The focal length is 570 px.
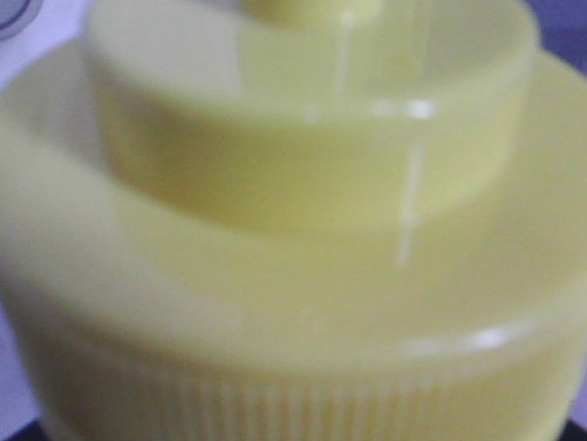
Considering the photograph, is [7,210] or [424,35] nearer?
[7,210]

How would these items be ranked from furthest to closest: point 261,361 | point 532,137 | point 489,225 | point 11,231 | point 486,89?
1. point 532,137
2. point 486,89
3. point 489,225
4. point 11,231
5. point 261,361

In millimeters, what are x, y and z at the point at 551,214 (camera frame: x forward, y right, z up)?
(168, 76, 2)

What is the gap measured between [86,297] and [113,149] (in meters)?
0.034

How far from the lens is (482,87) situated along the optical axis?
14.7 centimetres

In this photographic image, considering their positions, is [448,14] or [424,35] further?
[448,14]

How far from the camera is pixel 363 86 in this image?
4.17 inches

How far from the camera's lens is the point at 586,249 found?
19.6 centimetres

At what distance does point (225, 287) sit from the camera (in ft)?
0.203

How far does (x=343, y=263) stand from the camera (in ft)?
0.235

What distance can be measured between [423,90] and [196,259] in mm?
76

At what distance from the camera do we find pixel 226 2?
118 millimetres

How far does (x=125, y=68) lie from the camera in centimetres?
9.7

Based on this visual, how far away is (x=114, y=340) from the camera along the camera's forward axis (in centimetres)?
5.7

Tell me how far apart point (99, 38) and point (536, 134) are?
147 millimetres

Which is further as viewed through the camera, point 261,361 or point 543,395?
point 543,395

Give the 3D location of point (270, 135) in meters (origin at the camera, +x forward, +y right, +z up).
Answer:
(0.082, -0.003, 0.012)

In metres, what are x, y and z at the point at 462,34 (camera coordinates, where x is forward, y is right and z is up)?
(0.193, 0.056, 0.062)

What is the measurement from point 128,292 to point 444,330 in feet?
0.124

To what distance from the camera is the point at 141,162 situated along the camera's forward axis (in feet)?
0.275

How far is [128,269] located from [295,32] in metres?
0.061

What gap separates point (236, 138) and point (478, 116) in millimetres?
73

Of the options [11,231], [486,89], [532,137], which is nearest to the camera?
[11,231]
